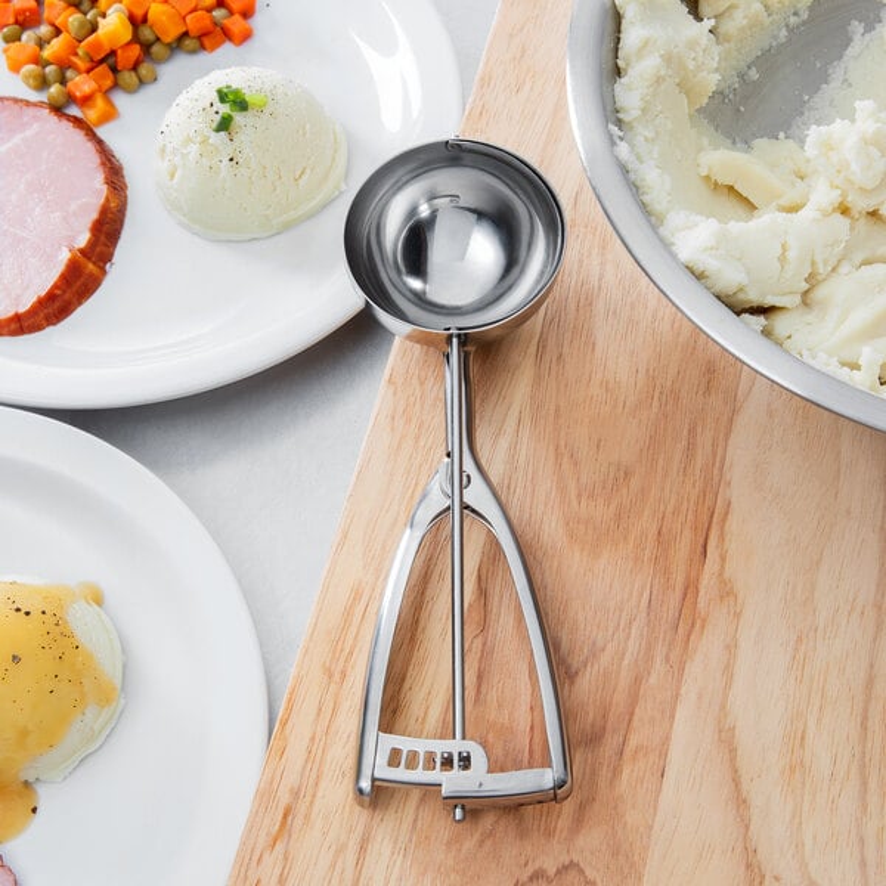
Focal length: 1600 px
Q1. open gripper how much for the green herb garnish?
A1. 1.1 centimetres

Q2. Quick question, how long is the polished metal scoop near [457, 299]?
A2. 20.6 centimetres

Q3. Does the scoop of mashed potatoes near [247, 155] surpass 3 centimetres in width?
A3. yes

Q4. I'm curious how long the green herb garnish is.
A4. 2.1 centimetres

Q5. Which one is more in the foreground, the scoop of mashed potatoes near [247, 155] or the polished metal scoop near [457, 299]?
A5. the polished metal scoop

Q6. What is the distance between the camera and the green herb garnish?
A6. 56.1 centimetres

